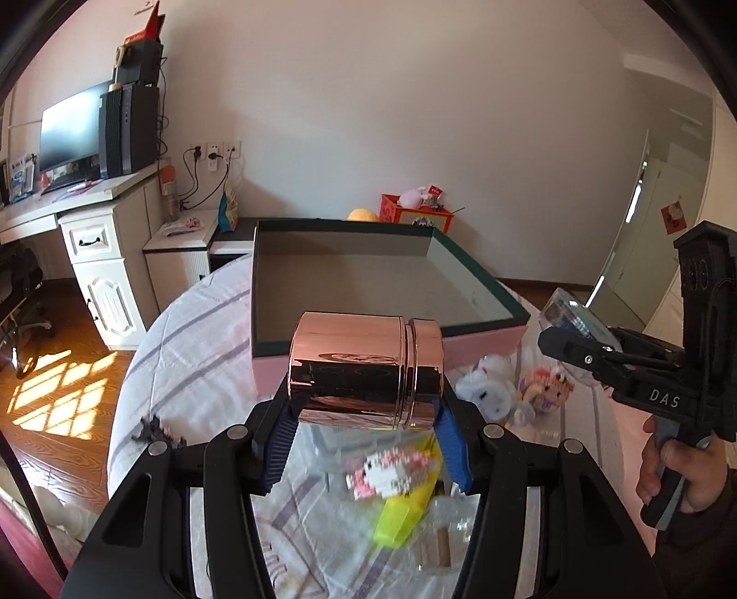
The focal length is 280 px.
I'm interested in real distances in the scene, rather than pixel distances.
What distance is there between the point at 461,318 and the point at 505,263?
189.5 centimetres

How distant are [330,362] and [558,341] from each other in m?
0.145

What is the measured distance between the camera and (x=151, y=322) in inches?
38.42

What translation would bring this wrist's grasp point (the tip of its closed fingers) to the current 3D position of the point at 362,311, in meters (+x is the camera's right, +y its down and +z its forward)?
(0.000, -0.026, 0.189)

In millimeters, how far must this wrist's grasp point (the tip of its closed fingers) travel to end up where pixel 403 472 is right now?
64

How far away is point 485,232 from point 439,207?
508 mm

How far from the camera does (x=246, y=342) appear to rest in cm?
25.4

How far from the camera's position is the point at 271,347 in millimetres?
190

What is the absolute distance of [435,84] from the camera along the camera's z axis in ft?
3.596

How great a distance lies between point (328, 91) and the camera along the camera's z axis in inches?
40.58

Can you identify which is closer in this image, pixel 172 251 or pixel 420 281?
pixel 420 281

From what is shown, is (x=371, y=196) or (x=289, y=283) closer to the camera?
(x=289, y=283)

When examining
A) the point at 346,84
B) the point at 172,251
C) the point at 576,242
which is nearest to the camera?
the point at 172,251

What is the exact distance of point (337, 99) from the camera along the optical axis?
106.5cm

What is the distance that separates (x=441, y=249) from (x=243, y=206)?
116.1 centimetres

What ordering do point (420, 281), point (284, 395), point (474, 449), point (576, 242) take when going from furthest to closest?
point (576, 242) → point (420, 281) → point (284, 395) → point (474, 449)

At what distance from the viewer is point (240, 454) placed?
6.7 cm

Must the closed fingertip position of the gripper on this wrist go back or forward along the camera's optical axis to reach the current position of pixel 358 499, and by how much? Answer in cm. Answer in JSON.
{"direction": "forward", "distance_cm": 2.6}

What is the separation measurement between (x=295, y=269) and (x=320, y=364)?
287mm

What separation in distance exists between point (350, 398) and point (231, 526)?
0.060 metres

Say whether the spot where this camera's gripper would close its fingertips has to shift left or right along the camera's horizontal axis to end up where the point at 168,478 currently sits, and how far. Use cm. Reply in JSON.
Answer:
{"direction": "left", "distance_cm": 5.0}

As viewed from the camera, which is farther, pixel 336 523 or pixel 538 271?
pixel 538 271

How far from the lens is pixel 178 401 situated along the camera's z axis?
184mm

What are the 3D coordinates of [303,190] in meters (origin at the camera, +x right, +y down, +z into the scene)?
(-0.290, -0.558, 1.300)

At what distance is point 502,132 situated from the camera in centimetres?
131.5

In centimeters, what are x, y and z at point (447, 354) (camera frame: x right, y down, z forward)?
(7.9, 4.7, 25.3)

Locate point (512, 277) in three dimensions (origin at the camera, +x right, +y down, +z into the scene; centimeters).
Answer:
(120.3, -20.8, 205.2)
